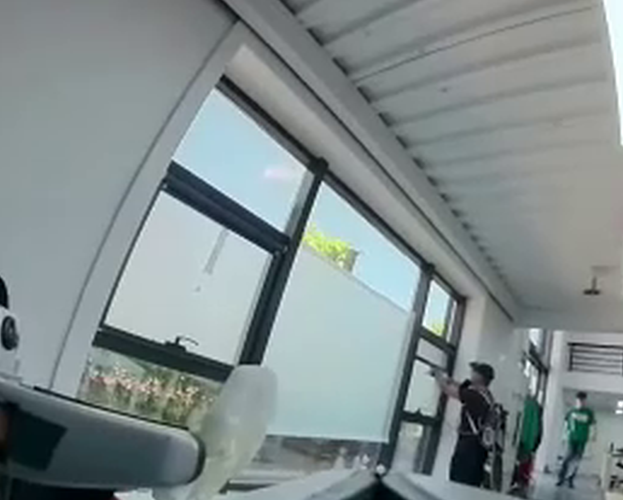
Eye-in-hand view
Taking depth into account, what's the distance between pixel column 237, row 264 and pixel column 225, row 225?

Roughly 0.7 ft

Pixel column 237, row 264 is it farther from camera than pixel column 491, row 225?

No

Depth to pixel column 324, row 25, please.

Roughly 6.2 ft

